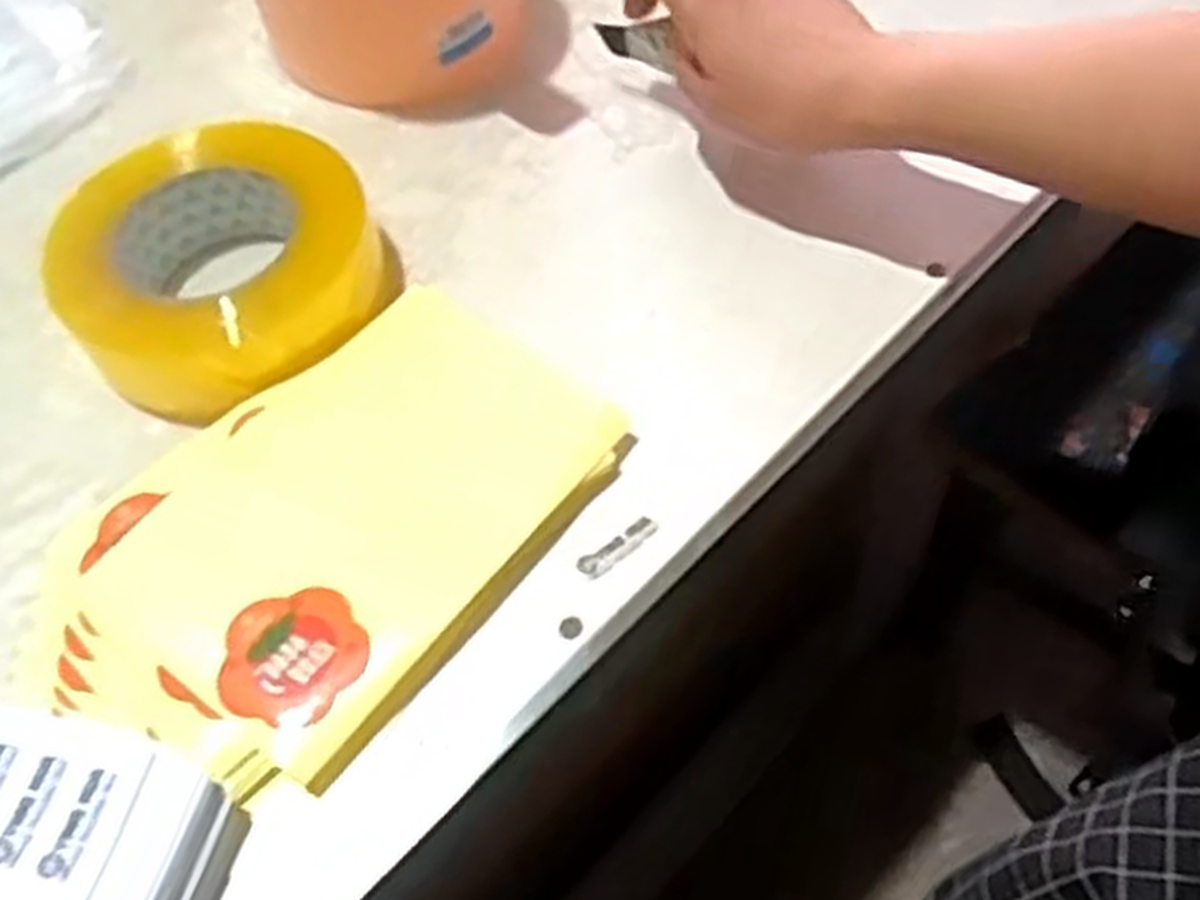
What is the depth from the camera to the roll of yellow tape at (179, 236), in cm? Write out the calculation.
Opposite edges: (71, 336), (357, 173)
Physical span across the view ≈ 14.8 cm
Apparent span = √((357 - 71)² + (336 - 173)²) = 329 px
Focal length ≈ 1230 px
Depth = focal length × physical span / apparent span = 1230 × 14.8 / 329 = 55.3 cm
